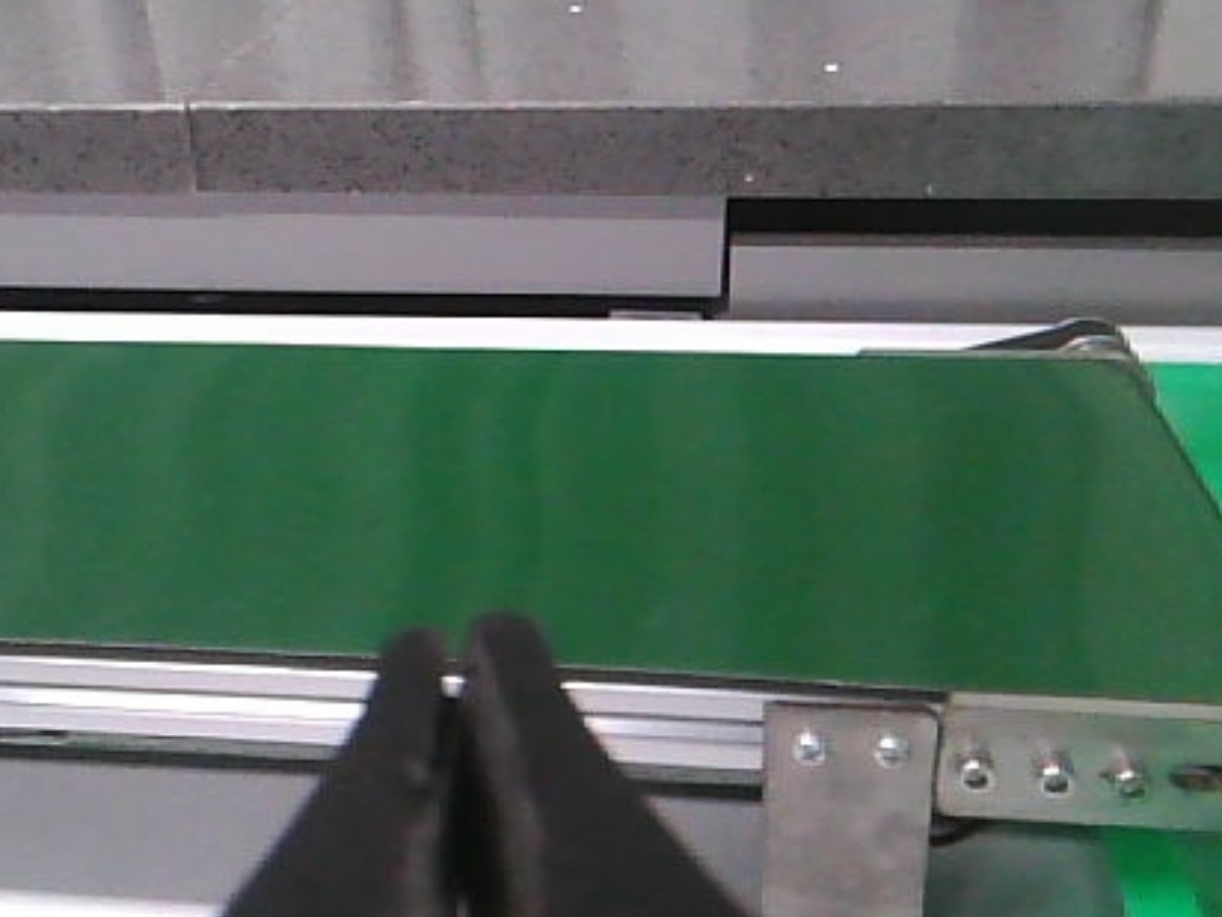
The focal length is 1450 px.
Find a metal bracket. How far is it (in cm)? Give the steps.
Location: (849, 820)
Edges: (763, 833), (929, 838)
Size in pixels = sqrt((929 - 763)**2 + (838 - 833)**2) = 166 px
Real size ~ 3.3 cm
Depth = focal length * real size / size in pixels = 1450 * 3.3 / 166 = 28.8 cm
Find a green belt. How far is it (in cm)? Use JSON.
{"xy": [342, 505], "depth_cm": 36.2}
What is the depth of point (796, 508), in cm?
34.9
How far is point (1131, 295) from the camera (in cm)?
58.0
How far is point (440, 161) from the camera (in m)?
0.58
